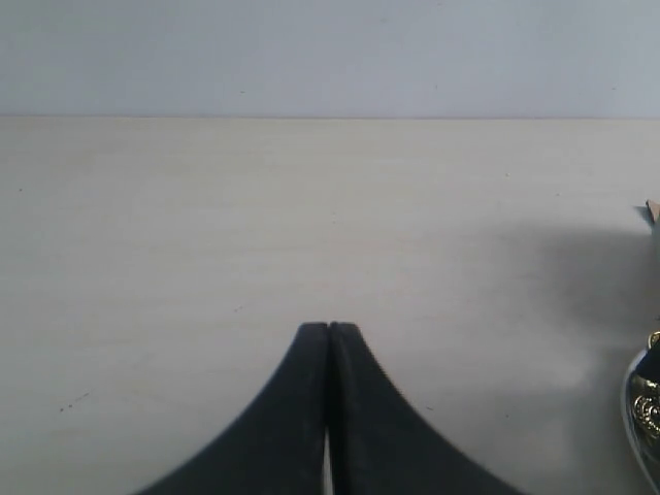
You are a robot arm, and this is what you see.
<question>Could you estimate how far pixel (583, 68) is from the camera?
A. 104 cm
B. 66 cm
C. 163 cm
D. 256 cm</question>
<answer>B. 66 cm</answer>
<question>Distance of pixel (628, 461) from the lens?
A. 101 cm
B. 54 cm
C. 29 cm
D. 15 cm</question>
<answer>C. 29 cm</answer>
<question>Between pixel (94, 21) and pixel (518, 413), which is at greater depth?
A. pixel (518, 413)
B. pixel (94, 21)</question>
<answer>B. pixel (94, 21)</answer>
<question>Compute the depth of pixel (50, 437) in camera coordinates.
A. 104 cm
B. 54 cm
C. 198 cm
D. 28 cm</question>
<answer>D. 28 cm</answer>
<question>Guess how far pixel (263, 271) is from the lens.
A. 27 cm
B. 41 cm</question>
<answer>B. 41 cm</answer>
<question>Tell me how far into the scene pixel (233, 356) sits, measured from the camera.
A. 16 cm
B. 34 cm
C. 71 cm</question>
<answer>B. 34 cm</answer>
